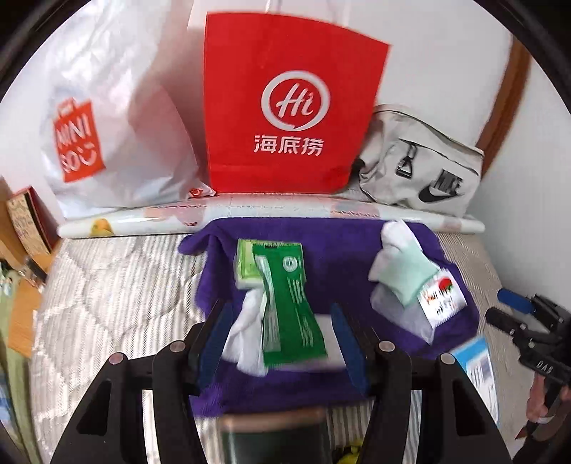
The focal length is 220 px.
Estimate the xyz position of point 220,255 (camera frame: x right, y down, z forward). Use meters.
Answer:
(-0.067, 0.008, 0.234)

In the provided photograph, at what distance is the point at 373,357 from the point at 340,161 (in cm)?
30.3

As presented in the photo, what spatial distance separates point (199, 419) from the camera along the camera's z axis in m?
0.150

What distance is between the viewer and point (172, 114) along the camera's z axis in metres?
0.215

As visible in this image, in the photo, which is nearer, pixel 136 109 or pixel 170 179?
pixel 136 109

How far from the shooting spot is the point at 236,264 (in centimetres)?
23.1

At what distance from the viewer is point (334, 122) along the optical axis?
0.835 ft

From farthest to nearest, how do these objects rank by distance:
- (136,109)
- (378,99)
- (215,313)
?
1. (378,99)
2. (136,109)
3. (215,313)

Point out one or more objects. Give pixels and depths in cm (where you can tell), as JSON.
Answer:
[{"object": "green sachet", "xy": [291, 314], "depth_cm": 18.9}, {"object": "white shopping bag", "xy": [107, 136]}, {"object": "green tissue pack", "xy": [248, 264], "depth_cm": 22.7}, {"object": "red paper bag", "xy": [289, 107], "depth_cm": 23.3}, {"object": "purple towel", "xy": [353, 250], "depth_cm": 29.1}]

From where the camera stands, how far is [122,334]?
0.601ft

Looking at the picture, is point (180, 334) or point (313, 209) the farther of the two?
point (313, 209)

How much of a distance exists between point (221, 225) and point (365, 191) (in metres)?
0.271

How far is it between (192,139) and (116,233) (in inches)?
6.84

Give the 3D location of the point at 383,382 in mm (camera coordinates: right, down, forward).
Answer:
(34, 45, 57)

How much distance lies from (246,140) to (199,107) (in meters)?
0.086

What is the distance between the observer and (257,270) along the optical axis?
0.739 feet

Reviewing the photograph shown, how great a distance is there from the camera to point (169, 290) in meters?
0.227

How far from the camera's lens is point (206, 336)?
0.266 ft
